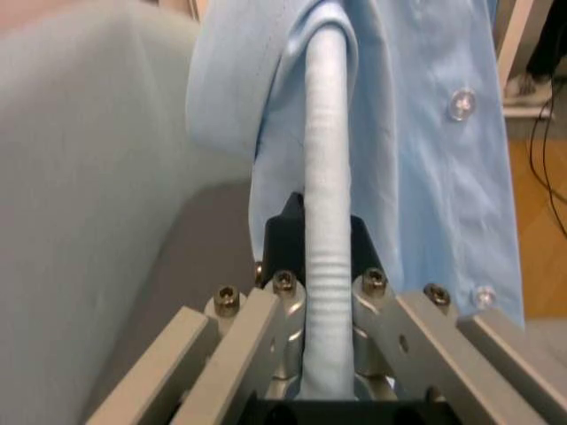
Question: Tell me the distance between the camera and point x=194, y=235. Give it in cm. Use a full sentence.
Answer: Measured from the camera, point x=194, y=235 is 67.3 centimeters away.

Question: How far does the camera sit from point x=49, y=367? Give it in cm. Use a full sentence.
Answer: Measured from the camera, point x=49, y=367 is 42.3 centimeters away.

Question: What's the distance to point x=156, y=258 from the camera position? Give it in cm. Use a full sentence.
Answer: As far as I can tell, point x=156, y=258 is 64.7 centimeters from the camera.

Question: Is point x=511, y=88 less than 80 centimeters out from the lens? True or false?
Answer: False

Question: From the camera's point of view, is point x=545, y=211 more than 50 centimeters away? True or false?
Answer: True

